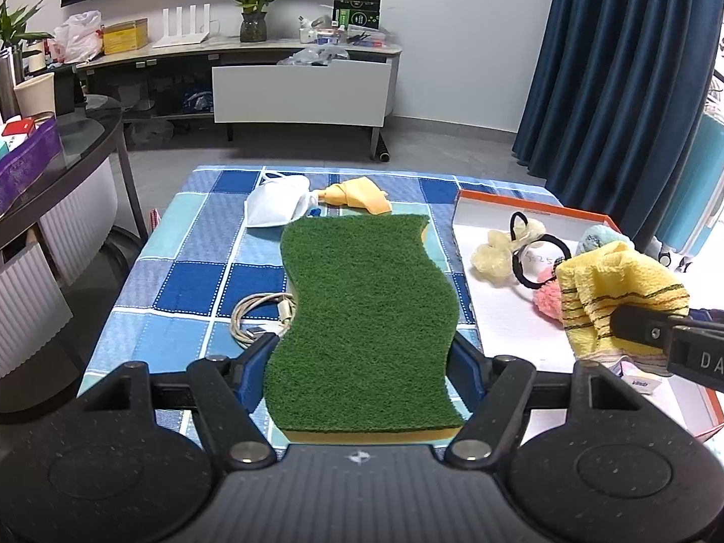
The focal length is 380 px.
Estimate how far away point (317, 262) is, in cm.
14.7
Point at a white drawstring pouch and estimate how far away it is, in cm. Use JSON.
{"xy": [280, 200], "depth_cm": 36.7}
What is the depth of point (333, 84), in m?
1.11
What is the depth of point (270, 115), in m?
1.16
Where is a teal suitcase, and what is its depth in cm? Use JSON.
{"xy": [686, 216], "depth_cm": 98.4}
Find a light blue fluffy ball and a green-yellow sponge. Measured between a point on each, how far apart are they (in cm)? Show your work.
Light blue fluffy ball: at (596, 236), depth: about 37.2 cm
Green-yellow sponge: at (358, 361), depth: about 11.9 cm
Gap across the image: about 27.0 cm
Depth gap = 37.2 - 11.9 = 25.3 cm
Total distance = sqrt(gap across the image^2 + depth gap^2) = sqrt(27.0^2 + 25.3^2) = 37.0 cm
